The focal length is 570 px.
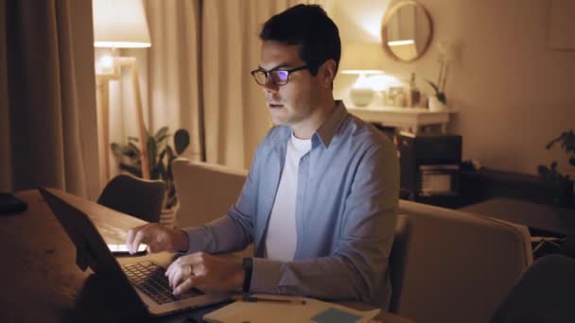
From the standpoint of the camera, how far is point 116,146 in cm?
404

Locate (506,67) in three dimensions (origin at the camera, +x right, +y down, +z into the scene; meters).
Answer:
(1.74, -0.75, 4.57)

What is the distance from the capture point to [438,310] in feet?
6.13

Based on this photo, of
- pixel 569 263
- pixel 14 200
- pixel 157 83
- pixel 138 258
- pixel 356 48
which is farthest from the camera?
pixel 356 48

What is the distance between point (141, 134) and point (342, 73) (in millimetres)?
2449

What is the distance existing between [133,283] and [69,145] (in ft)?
6.94

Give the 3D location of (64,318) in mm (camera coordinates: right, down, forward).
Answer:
(-394, 279, 1016)

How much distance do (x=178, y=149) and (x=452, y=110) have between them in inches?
93.6

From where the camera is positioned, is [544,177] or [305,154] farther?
[544,177]

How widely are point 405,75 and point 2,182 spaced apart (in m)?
3.60

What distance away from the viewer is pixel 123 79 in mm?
4066

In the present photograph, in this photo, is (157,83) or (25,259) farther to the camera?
(157,83)

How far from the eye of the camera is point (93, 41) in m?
3.25

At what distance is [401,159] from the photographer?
14.6 ft

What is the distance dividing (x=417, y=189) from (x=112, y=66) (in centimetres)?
235

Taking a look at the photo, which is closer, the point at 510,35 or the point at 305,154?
the point at 305,154

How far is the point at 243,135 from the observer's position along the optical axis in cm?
484

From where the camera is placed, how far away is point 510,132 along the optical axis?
4.60 meters

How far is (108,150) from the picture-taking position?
3621 millimetres

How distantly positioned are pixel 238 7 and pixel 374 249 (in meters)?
3.72

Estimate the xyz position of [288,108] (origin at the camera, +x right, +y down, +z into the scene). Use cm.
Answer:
(0, -13, 138)

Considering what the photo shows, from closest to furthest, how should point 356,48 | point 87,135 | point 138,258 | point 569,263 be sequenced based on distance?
1. point 569,263
2. point 138,258
3. point 87,135
4. point 356,48

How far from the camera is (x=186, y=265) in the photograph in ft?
3.51
